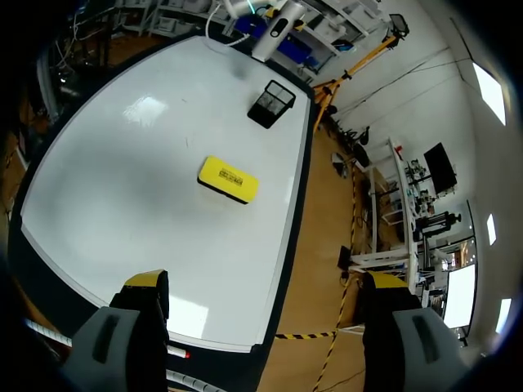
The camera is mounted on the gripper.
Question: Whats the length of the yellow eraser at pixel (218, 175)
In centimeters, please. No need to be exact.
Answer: 11 centimeters

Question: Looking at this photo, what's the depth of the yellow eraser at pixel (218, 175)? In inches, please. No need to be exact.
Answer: 12 inches

